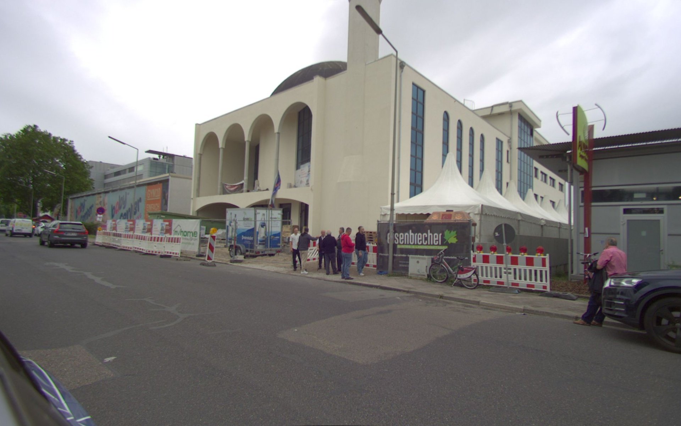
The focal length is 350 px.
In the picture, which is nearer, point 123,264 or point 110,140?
point 123,264

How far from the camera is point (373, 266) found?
13.6 meters

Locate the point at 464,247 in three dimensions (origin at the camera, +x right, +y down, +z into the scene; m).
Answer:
(4.22, 1.15, 11.56)

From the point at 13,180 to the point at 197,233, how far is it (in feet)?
257

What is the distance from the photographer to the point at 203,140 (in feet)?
116

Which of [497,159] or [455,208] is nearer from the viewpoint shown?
[455,208]

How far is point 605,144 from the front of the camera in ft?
42.0

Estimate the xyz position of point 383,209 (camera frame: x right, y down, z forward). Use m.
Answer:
(2.43, -0.09, 17.74)

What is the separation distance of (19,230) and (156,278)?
117 feet

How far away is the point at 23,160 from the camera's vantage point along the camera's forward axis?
230ft

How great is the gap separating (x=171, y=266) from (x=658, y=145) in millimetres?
17820

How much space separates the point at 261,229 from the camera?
18.0 metres

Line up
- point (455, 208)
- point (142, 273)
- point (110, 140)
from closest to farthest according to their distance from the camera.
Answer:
point (142, 273) → point (455, 208) → point (110, 140)

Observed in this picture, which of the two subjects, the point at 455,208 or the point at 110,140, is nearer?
the point at 455,208

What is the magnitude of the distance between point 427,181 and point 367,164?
4831mm

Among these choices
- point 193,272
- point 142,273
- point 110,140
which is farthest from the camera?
point 110,140

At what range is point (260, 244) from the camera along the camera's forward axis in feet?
59.0

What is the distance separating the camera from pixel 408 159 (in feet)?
71.9

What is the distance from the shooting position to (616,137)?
12.8 m

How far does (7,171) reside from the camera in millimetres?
70562

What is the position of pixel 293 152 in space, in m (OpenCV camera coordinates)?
(-3.42, -4.64, 28.68)

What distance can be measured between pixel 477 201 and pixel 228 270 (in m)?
10.7

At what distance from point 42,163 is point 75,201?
1328cm
